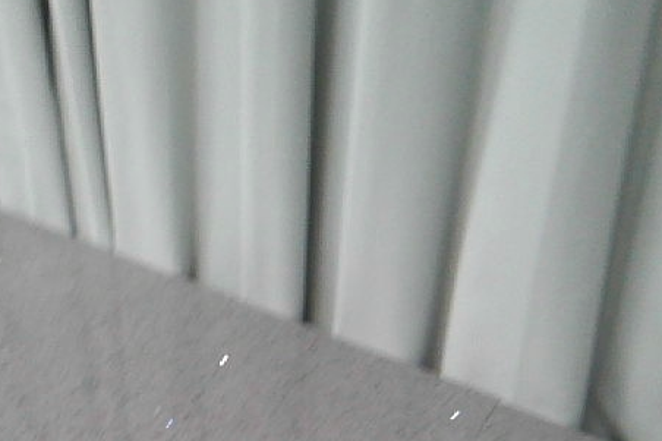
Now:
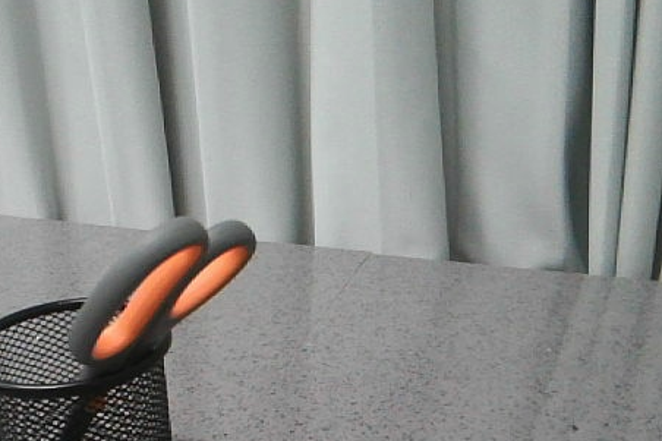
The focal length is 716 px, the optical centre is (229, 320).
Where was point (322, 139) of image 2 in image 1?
[468, 280]
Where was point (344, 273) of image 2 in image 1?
[467, 431]
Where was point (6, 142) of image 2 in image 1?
[150, 203]
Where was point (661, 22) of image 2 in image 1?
out of view
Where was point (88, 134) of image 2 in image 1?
[230, 210]
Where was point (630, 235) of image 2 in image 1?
out of view
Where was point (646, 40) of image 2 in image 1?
out of view
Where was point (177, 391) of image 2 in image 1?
out of view
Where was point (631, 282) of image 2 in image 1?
out of view
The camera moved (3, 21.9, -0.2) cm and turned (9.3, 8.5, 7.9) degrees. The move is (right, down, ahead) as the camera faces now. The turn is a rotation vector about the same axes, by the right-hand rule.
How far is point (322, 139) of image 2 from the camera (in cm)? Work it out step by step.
Same point in image 1: (468, 280)
Lens distortion: small
With the camera's turn undone = (468, 280) rotated by (-9.3, -8.5, -7.9) degrees = (355, 371)
Disparity in y = 371 − 139 = 232 px
Pixels from centre = 371 − 320 = 51 px
Depth = (focal length × move down − pixels from centre × move ahead) ÷ disparity = (716 × 21.9 − 51 × (-0.2)) ÷ 232 = (15680.4 − (-10.2)) ÷ 232 = 15690.6 ÷ 232 = 67.6 cm
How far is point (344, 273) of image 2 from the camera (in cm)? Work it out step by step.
Same point in image 1: (467, 431)
Lens distortion: small
With the camera's turn undone = (467, 431) rotated by (-9.3, -8.5, -7.9) degrees = (381, 520)
Disparity in y = 520 − 273 = 247 px
Pixels from centre = 520 − 320 = 200 px
Depth = (focal length × move down − pixels from centre × move ahead) ÷ disparity = (716 × 21.9 − 200 × (-0.2)) ÷ 247 = (15680.4 − (-40)) ÷ 247 = 15720.4 ÷ 247 = 63.6 cm
